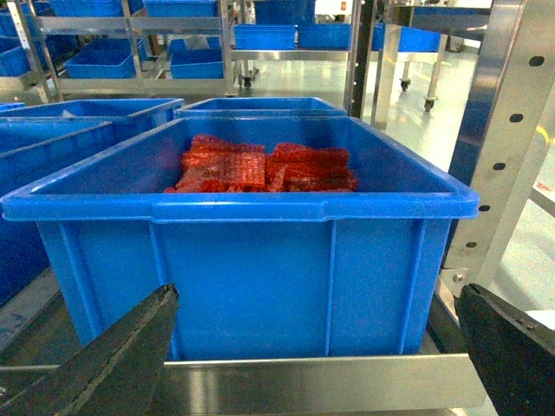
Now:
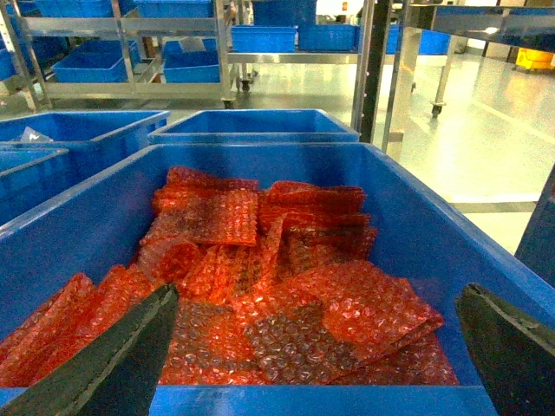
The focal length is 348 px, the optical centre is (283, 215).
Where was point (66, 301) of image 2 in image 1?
hidden
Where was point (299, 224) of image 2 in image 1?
[297, 175]
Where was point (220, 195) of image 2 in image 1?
[235, 155]
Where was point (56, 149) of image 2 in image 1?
[103, 121]
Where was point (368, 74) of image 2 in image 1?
[356, 64]
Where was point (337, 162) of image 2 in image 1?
[328, 132]
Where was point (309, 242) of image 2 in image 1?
[304, 189]
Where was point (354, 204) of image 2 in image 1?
[340, 161]
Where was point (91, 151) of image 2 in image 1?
[128, 124]
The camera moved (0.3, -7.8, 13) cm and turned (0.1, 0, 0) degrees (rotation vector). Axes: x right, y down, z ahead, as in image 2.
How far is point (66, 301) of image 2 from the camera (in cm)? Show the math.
Same point in image 1: hidden, so can't triangulate
Estimated depth ≈ 27.4 cm
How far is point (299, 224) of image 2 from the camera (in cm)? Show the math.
Same point in image 1: (297, 175)
Lens distortion: small
With the camera's turn undone = (297, 175) rotated by (-0.1, 0, 0) degrees = (297, 176)
Parallax in y = 176 - 224 = -48 px
Pixels from centre = 176 - 215 = -39 px
Depth = (focal length · move down - pixels from centre · move ahead) / parallax = (348 · (-7.8) - (-39) · 13) / (-48) = (-2714.4 - (-507)) / (-48) = -2207.4 / (-48) = 46.0 cm
